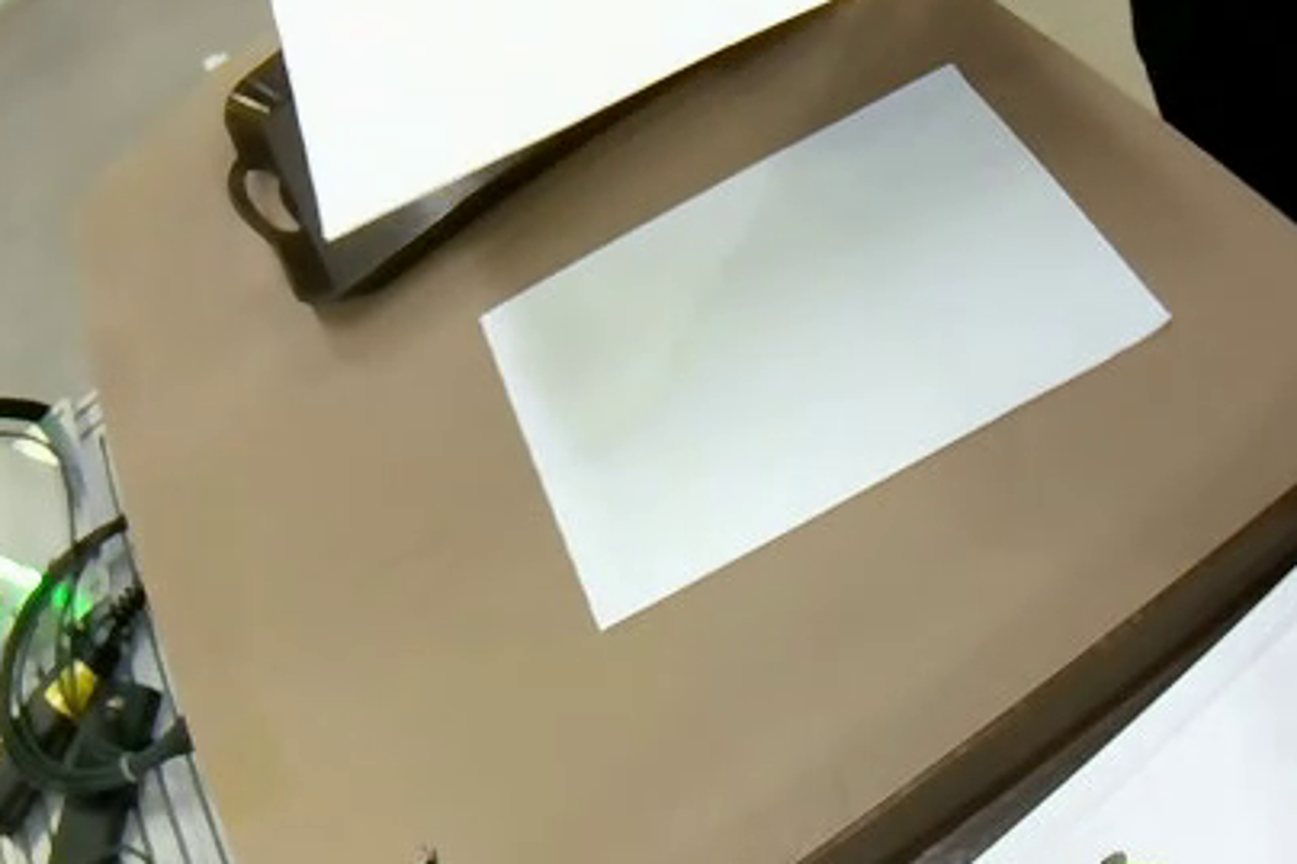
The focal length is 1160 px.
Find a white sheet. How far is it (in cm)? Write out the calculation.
Location: (884, 284)
Opposite edges: (540, 473), (1060, 192)
Size in pixels = √((1060 − 540)² + (473 − 192)²) = 591 px
Actual size ≈ 29.2 cm
Depth = focal length × actual size / size in pixels = 1160 × 29.2 / 591 = 57.3 cm
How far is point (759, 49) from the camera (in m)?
0.649
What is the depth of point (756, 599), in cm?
50.2
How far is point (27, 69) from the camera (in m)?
2.952
